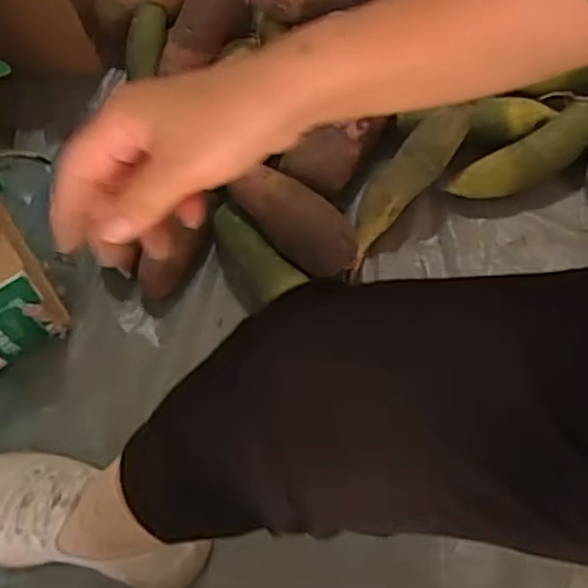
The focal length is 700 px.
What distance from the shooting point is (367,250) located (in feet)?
2.62

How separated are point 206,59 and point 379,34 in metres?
0.61

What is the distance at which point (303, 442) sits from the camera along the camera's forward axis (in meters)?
0.38

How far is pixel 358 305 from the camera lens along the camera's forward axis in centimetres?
38.1

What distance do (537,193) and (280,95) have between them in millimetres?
562

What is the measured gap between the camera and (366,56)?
1.026 feet

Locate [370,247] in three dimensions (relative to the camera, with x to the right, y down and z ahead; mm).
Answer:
(89, -56, 800)

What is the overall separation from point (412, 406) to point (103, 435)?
47.0cm

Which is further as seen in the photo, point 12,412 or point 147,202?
point 12,412

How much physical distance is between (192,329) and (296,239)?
15.4 cm

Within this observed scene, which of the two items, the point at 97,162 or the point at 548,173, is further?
the point at 548,173

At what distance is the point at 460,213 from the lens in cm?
80.0

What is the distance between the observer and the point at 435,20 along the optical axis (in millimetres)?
310

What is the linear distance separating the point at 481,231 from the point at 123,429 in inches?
17.28

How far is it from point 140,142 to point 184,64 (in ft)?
1.92

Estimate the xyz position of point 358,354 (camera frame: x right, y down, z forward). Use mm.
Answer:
(35, 30, 380)

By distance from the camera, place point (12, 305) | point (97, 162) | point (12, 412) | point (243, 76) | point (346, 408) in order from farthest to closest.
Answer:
point (12, 412), point (12, 305), point (346, 408), point (97, 162), point (243, 76)

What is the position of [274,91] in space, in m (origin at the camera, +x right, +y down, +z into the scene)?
(-0.009, -0.093, 0.311)

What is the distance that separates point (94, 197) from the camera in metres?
0.36

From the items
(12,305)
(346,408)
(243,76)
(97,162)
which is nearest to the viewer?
(243,76)

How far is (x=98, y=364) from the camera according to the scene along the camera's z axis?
796mm

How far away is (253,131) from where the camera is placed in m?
0.32

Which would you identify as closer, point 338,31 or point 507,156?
point 338,31
